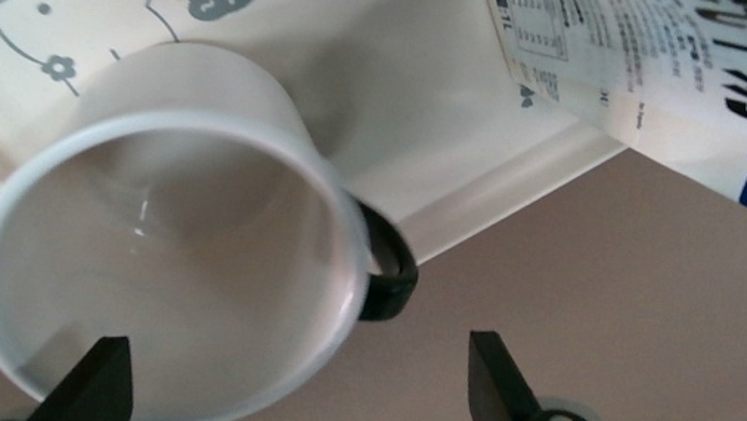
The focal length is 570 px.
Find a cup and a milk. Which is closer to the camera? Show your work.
Cup: at (166, 242), depth ≈ 22.4 cm
Milk: at (660, 21), depth ≈ 14.3 cm
Compare the depths: 14.3 < 22.4
Answer: milk
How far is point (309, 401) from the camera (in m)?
0.291
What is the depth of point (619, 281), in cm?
30.7
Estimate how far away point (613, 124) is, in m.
0.184
